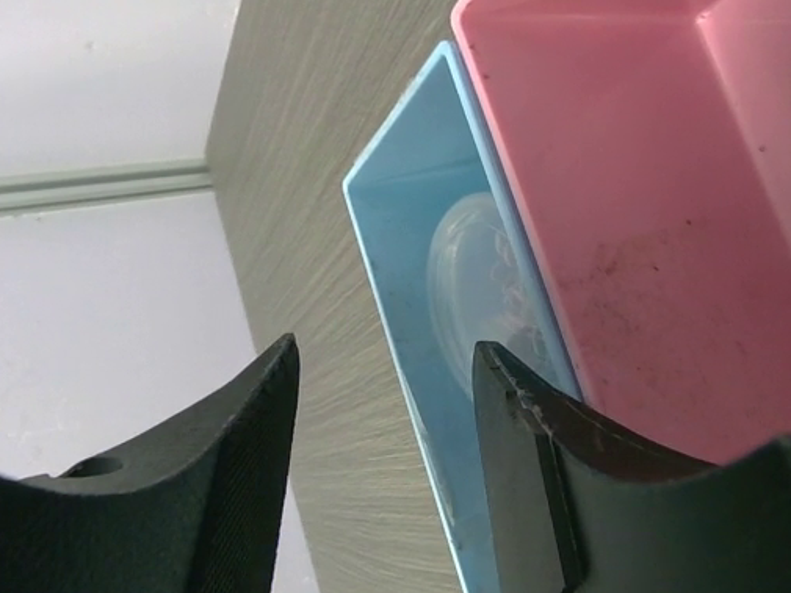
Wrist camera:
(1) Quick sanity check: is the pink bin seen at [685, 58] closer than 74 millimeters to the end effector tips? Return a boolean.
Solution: false
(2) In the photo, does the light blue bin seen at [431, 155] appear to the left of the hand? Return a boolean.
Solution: false
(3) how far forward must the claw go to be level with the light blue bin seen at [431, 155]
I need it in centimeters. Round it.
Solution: around 6 centimeters
